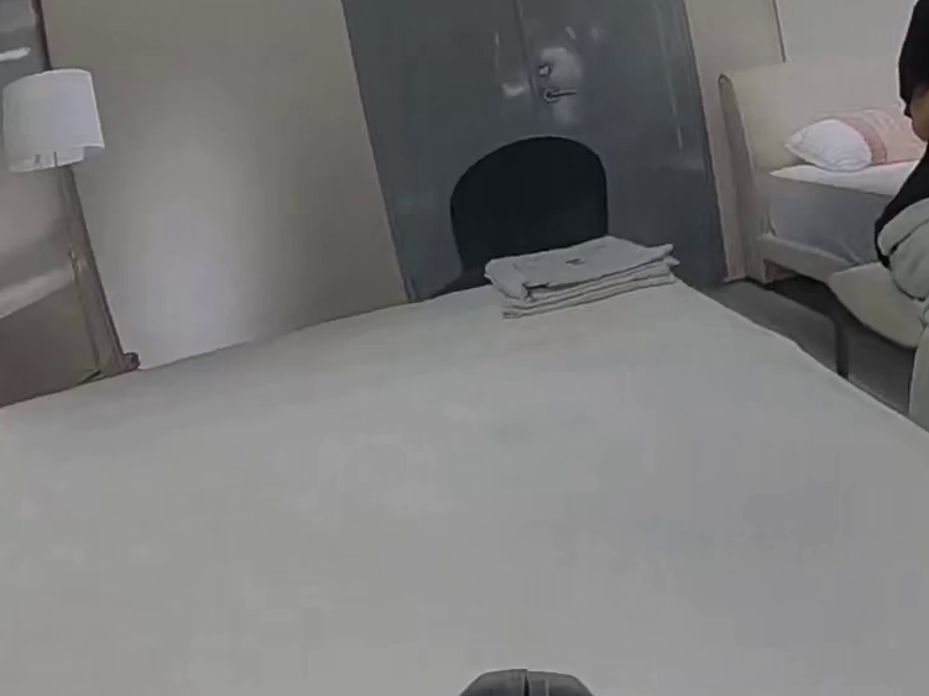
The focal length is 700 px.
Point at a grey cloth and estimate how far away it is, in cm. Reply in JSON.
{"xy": [567, 276], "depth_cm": 118.5}
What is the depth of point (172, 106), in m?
2.57
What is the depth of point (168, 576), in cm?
54.2
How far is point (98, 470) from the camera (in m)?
0.83
